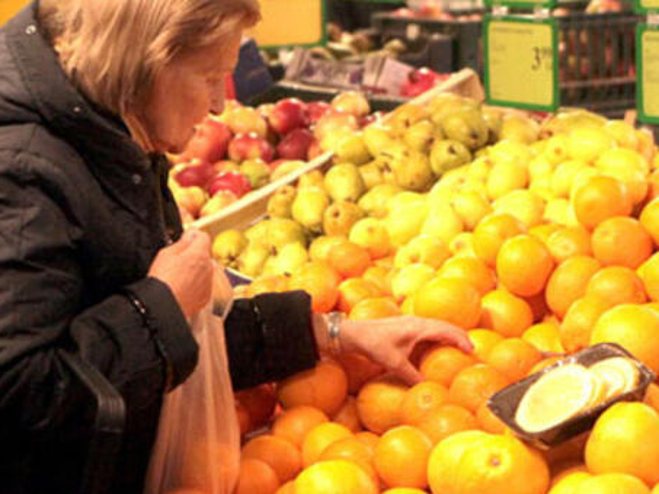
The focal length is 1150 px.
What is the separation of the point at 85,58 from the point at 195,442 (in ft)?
2.17

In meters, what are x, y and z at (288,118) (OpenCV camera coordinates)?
(-0.16, -0.52, 4.64)

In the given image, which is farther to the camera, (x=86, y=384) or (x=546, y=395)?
(x=546, y=395)

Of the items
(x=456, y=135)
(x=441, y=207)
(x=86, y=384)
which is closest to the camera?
(x=86, y=384)

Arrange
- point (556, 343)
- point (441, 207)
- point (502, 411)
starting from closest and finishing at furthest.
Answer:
point (502, 411) < point (556, 343) < point (441, 207)

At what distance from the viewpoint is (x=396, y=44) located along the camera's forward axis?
6415 mm

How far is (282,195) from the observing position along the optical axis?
12.1ft

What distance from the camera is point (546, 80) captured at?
3.70m

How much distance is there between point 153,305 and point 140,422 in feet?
0.89

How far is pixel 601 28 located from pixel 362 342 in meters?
3.38

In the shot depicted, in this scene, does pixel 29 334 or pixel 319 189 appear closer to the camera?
pixel 29 334

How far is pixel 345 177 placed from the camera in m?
3.68

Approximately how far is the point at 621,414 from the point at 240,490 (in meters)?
0.68

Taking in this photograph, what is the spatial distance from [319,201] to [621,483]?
204 centimetres

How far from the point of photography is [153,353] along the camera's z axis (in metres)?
1.72

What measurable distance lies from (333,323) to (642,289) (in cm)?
65

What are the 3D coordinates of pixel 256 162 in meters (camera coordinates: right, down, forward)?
(-0.27, -0.31, 4.26)

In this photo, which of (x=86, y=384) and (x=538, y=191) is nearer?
(x=86, y=384)

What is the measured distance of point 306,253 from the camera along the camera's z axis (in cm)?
335

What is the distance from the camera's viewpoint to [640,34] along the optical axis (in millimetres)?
3334

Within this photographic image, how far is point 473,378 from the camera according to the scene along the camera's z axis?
216cm

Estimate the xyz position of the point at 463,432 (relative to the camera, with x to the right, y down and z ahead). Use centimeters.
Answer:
(23, 32, 196)

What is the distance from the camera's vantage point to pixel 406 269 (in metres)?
2.82
